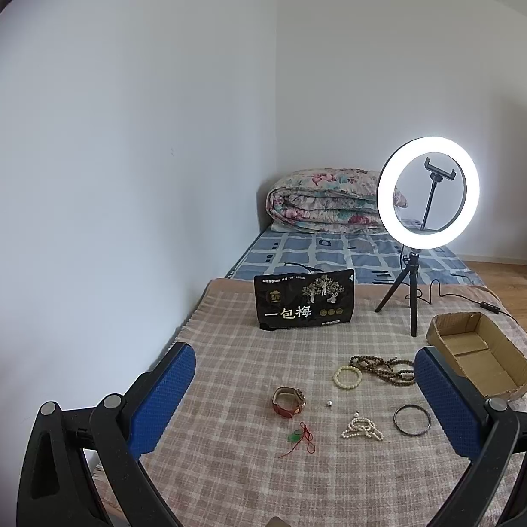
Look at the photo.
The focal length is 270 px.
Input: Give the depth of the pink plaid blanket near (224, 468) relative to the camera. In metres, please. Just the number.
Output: 0.315
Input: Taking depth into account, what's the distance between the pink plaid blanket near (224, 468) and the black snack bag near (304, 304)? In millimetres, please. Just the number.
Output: 412
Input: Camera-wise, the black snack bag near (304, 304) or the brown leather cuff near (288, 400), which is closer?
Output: brown leather cuff
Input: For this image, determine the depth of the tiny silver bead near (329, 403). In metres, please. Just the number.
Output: 0.438
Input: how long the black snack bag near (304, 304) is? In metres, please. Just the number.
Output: 0.241
